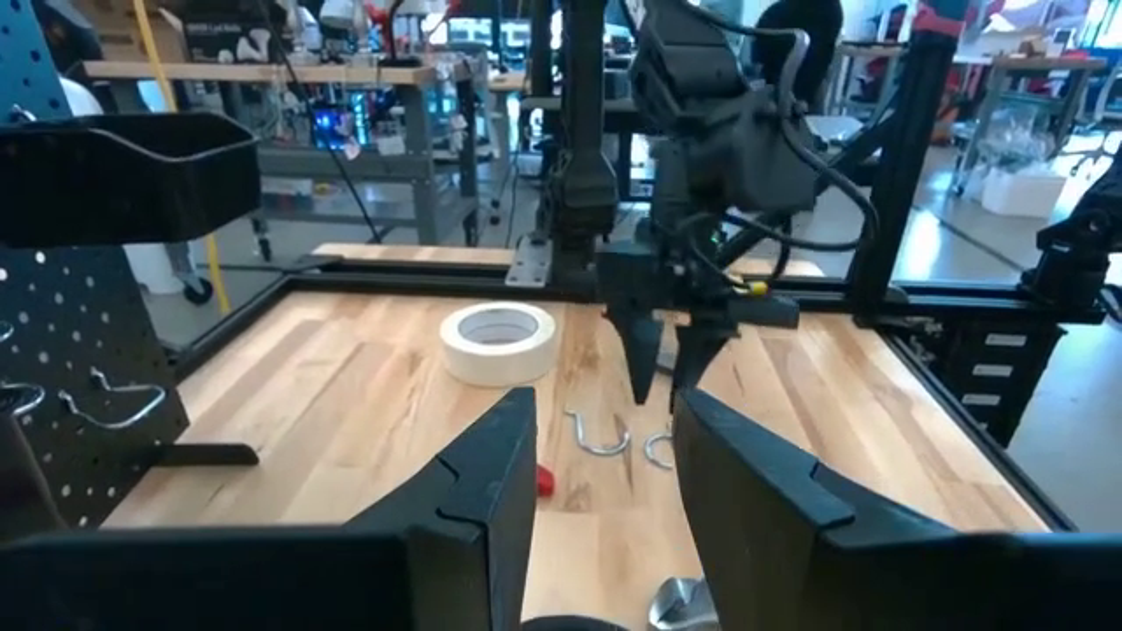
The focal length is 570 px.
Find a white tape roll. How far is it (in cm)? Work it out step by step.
Position in the image: (497, 333)
Endpoints: (444, 350), (555, 338)
Size in the image = √((555 - 444)² + (350 - 338)²) = 112 px
Physical size ≈ 10.9 cm
Depth = focal length · physical size / size in the image = 570 · 10.9 / 112 = 55.5 cm
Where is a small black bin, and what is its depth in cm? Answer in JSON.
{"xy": [123, 177], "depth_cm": 26.0}
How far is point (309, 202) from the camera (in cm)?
270.2
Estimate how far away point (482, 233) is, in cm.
315.8
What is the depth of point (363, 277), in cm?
75.2
